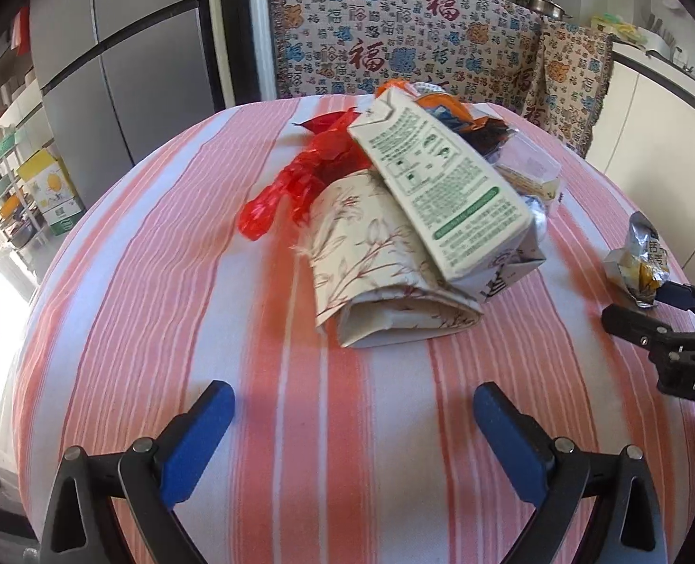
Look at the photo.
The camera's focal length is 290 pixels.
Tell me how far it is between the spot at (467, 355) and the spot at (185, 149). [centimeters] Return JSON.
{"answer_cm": 34.2}
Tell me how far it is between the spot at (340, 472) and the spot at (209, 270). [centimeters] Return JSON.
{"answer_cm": 12.5}
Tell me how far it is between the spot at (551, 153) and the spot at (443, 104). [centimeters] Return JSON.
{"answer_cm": 24.0}
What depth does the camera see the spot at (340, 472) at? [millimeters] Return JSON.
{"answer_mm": 90}
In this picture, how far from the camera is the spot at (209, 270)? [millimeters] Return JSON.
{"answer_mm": 154}
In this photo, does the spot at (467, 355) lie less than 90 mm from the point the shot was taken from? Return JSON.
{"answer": false}
